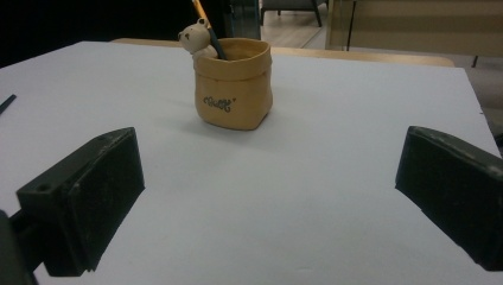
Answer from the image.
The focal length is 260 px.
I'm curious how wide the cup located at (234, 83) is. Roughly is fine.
3 inches
